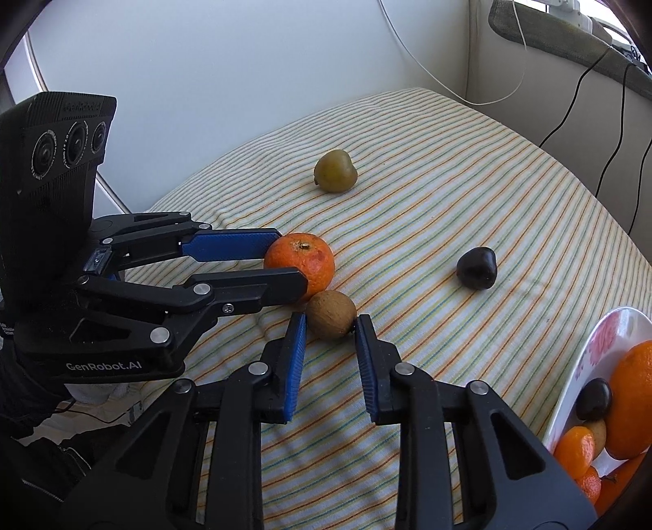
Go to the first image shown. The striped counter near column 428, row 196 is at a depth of 17.4 cm.
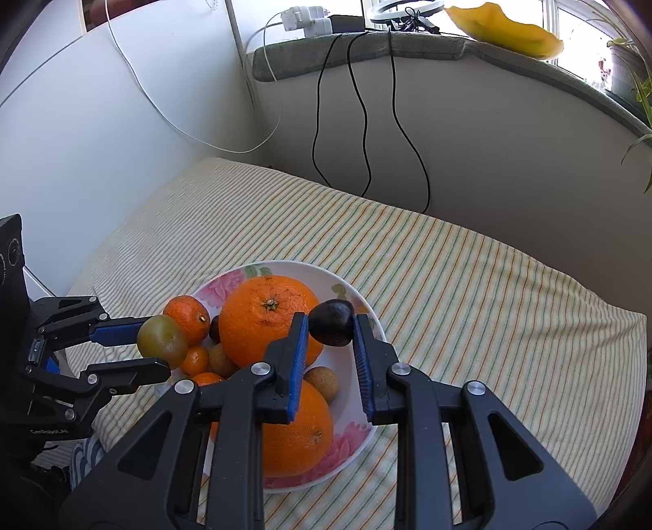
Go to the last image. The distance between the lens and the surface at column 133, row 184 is 36.2 cm.
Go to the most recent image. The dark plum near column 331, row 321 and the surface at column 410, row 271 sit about 12.7 cm from each other.
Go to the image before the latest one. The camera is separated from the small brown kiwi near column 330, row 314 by 11.4 cm.
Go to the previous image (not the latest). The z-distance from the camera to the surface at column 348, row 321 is 11.6 cm.
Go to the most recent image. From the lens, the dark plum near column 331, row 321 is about 11.9 cm away.
